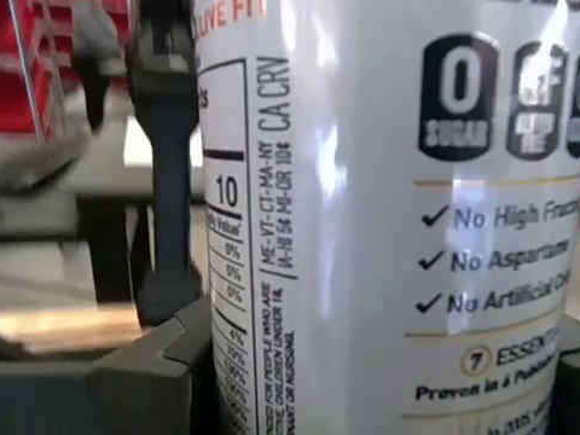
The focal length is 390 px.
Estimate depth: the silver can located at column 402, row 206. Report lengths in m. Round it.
Close to 0.04 m.
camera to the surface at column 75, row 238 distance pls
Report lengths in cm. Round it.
About 84 cm.
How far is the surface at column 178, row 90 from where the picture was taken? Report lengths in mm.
Depth: 379 mm.
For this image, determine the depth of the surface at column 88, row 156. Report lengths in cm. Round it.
The surface at column 88, row 156 sits about 98 cm away.
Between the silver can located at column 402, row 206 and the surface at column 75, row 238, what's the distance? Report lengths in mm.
921 mm
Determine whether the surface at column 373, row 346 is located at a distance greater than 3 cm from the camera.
yes
